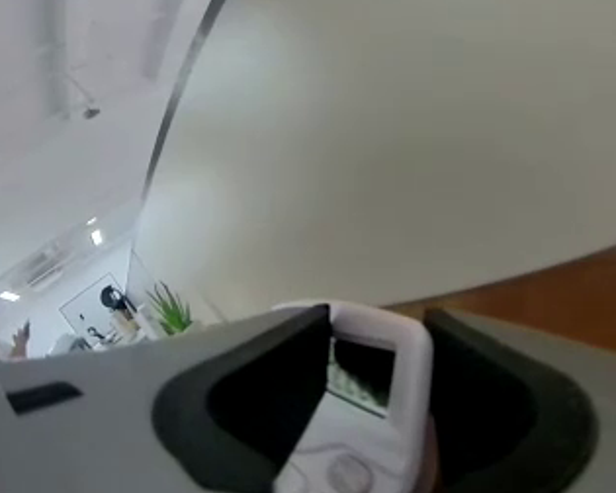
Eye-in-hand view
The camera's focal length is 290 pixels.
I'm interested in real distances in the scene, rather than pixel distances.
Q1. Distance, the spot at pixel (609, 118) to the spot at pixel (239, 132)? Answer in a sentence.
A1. Measured point to point, the spot at pixel (609, 118) and the spot at pixel (239, 132) are 23.6 cm apart.

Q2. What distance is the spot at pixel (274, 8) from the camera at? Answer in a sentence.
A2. In camera coordinates, the spot at pixel (274, 8) has a depth of 13.8 cm.

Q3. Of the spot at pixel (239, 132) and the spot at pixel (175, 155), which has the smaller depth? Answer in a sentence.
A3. Comparing the spot at pixel (239, 132) with the spot at pixel (175, 155), the nearer to the camera is the spot at pixel (239, 132).

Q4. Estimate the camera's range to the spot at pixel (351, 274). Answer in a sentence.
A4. The distance between the lens and the spot at pixel (351, 274) is 23.9 cm.

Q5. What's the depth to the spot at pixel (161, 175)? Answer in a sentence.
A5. Along the camera's viewing axis, the spot at pixel (161, 175) is 38.3 cm out.

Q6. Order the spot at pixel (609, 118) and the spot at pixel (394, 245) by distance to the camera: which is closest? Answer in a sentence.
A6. Of the spot at pixel (609, 118) and the spot at pixel (394, 245), the one in front from the camera's view is the spot at pixel (609, 118).

